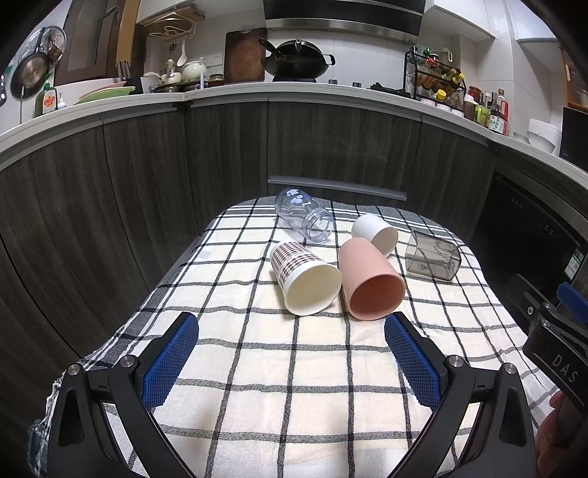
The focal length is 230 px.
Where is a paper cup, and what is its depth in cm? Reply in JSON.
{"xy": [309, 282], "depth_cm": 25.1}
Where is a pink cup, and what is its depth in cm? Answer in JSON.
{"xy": [374, 289], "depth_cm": 27.6}
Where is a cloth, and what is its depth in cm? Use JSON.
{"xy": [274, 392], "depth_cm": 18.5}
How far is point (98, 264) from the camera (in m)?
0.484
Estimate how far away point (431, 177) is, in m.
0.769
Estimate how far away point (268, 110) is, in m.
0.736
